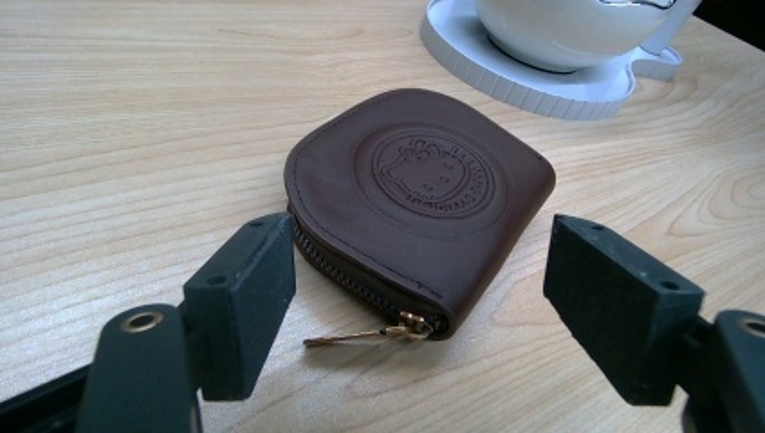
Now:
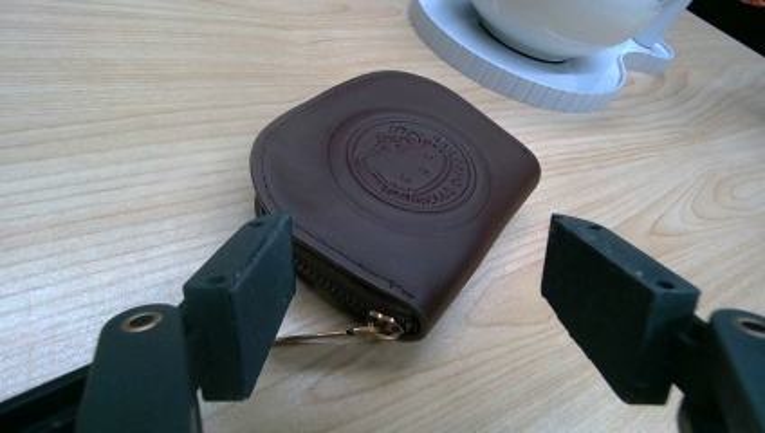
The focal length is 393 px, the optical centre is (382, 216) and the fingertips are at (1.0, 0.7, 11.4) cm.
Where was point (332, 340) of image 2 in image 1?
[366, 340]
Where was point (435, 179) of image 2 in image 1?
[455, 187]
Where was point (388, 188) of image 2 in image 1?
[412, 197]
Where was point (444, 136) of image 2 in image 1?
[462, 147]
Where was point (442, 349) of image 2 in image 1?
[470, 348]
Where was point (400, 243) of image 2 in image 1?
[426, 247]
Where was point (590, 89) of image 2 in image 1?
[600, 97]
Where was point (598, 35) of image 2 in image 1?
[605, 45]
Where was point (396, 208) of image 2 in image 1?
[420, 215]
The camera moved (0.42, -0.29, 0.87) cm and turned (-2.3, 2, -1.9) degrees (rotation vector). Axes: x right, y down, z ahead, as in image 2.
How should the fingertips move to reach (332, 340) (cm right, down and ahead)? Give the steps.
In image 1: (366, 340)
Lens distortion: small
Without the rotation = (366, 340) rotated by (2.3, -2, 1.9) degrees = (349, 322)
Disparity in y = 322 − 340 = -18 px
Pixels from centre = 322 − 216 = 106 px
Depth = (focal length × move down − pixels from centre × move ahead) / disparity = (393 × (-0.29) − 106 × 0.87) / (-18) = (-113.97 − 92.22) / (-18) = -206.19 / (-18) = 11.5 cm
Right of the camera = (x − centre x) × depth / focal length = (332 − 382) × 11.5 / 393 = -1.5 cm
Down from the camera = (y − centre y) × depth / focal length = (340 − 216) × 11.5 / 393 = 3.6 cm
From the fingertips = (right, down, depth) − fingertips = (-1.5, 3.6, 11.5) − (1.0, 0.7, 11.4) = (-2.5, 2.9, 0.1) cm
Between the fingers? no
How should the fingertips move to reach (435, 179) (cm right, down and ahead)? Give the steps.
In image 1: (455, 187)
Lens distortion: small
Without the rotation = (455, 187) rotated by (2.3, -2, 1.9) degrees = (442, 174)
Disparity in x = 442 − 435 = 7 px, too small to triangulate
Estimated depth ≈ 14.3 cm
Right of the camera = (x − centre x) × depth / focal length = (435 − 382) × 14.3 / 393 = 1.9 cm
Down from the camera = (y − centre y) × depth / focal length = (179 − 216) × 14.3 / 393 = -1.3 cm
From the fingertips = (right, down, depth) − fingertips = (1.9, -1.3, 14.3) − (1.0, 0.7, 11.4) = (0.9, -2.0, 2.9) cm
Between the fingers? no
